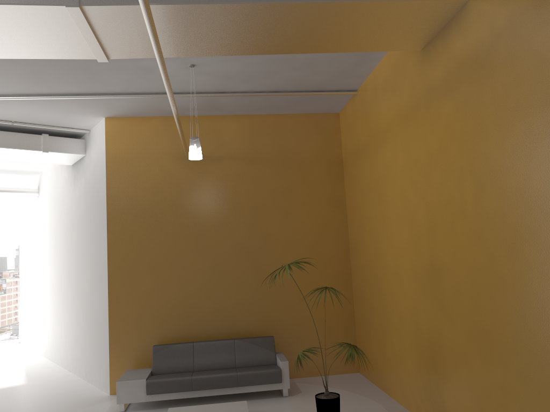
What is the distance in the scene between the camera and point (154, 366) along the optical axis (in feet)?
23.5

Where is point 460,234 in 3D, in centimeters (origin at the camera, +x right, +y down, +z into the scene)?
(174, 27, 447)

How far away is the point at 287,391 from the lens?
682 cm

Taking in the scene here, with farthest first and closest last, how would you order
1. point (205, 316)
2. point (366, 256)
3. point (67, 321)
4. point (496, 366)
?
point (67, 321) > point (205, 316) > point (366, 256) > point (496, 366)

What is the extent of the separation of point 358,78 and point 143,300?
15.8 ft

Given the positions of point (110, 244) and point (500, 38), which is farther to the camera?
point (110, 244)

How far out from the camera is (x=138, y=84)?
6.65 metres

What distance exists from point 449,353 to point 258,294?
3.76 m

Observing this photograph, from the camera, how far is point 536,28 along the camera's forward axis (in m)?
3.31

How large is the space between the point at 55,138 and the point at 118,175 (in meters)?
1.68

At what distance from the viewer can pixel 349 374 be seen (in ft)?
26.0

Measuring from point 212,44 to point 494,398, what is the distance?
4.05m

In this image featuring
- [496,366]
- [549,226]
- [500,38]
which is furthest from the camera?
[496,366]

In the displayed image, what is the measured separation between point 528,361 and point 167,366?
5.19 metres

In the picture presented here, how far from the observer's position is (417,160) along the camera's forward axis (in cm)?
534

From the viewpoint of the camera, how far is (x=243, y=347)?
24.3 feet

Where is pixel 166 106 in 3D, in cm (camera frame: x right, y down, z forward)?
(-173, -160, 763)

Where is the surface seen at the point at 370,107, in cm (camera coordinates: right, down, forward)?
(137, -141, 683)

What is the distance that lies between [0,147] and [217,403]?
553cm

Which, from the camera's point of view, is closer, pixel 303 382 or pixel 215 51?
pixel 215 51

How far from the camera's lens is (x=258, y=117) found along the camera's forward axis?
8305 mm

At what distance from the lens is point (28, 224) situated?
1330cm

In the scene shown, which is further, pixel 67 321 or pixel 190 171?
pixel 67 321
